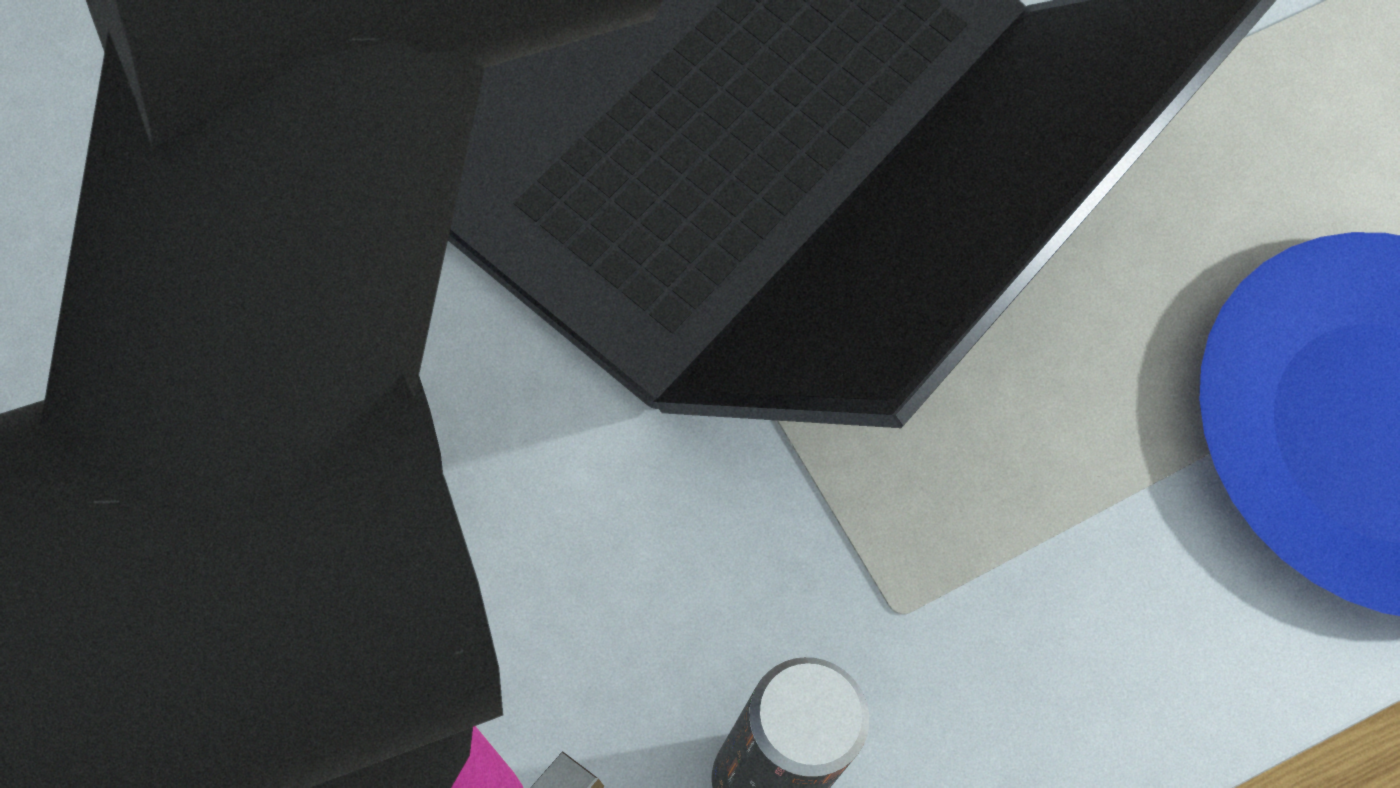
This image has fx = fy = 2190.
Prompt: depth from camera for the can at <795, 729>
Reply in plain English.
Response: In this image, the depth of the can at <795, 729> is roughly 0.948 m.

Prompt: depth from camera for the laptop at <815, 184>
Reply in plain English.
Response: In this image, the depth of the laptop at <815, 184> is roughly 1.193 m.

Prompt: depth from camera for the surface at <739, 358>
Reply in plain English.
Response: In this image, the depth of the surface at <739, 358> is roughly 1.107 m.

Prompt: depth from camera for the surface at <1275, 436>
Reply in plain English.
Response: In this image, the depth of the surface at <1275, 436> is roughly 1.176 m.

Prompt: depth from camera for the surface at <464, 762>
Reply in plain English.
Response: In this image, the depth of the surface at <464, 762> is roughly 0.511 m.

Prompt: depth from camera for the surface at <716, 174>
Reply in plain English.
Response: In this image, the depth of the surface at <716, 174> is roughly 1.187 m.

